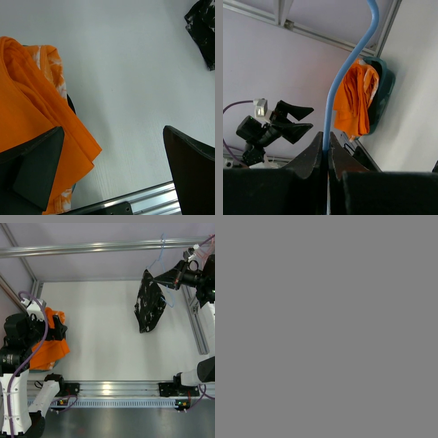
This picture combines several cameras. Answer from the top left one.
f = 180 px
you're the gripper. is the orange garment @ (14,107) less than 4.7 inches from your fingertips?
Nope.

